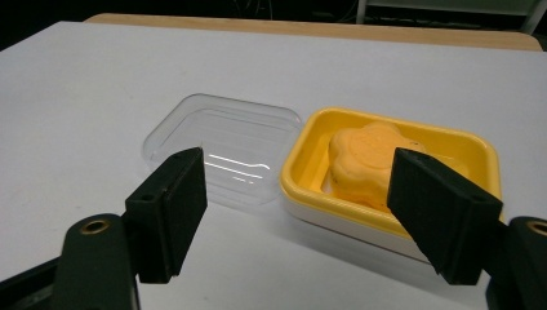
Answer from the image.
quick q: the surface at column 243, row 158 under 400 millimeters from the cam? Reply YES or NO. YES
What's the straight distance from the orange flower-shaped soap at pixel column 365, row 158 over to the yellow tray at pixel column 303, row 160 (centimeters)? Approx. 4.8 centimeters
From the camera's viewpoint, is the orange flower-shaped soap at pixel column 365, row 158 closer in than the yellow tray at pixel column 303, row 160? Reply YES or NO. YES
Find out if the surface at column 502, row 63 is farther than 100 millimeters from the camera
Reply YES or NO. YES
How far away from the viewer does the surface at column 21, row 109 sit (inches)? Approx. 13.4 inches
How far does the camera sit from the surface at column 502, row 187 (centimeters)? Approx. 20.5 centimeters
